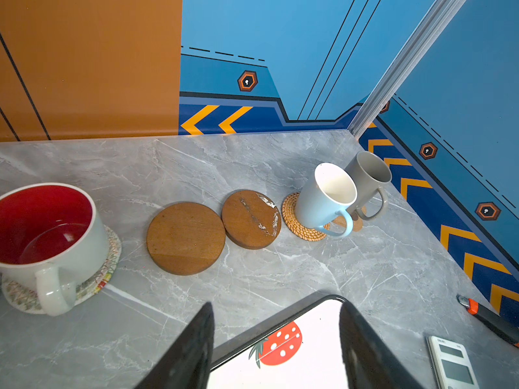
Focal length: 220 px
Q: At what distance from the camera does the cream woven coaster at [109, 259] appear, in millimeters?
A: 279mm
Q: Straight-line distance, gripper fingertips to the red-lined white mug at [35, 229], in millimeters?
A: 318mm
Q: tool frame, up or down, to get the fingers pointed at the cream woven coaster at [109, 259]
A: down
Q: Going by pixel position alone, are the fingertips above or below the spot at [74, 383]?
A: above
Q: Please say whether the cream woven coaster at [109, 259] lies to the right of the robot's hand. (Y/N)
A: N
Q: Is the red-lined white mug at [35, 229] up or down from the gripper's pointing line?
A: down
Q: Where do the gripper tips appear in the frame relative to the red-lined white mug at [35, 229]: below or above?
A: below
